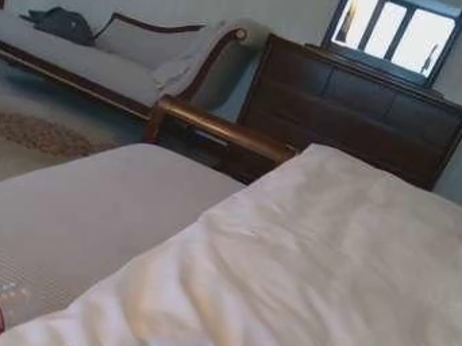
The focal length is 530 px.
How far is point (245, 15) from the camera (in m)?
3.25
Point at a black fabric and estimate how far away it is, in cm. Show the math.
Position in the image: (61, 22)
Edges: (30, 11), (93, 34)
Size in pixels = sqrt((93 - 30)**2 + (34 - 11)**2) = 67 px
Actual size ~ 43.1 cm
Depth = focal length * actual size / size in pixels = 530 * 43.1 / 67 = 340.9 cm
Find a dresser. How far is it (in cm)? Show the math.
Position in the image: (310, 96)
Edges: (253, 77), (450, 153)
Size in pixels = sqrt((450 - 253)**2 + (153 - 77)**2) = 211 px
Actual size ~ 108.7 cm
Depth = focal length * actual size / size in pixels = 530 * 108.7 / 211 = 273.0 cm
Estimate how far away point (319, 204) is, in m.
1.01
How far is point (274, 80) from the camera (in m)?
2.90
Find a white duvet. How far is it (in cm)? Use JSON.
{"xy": [334, 256], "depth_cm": 78.2}
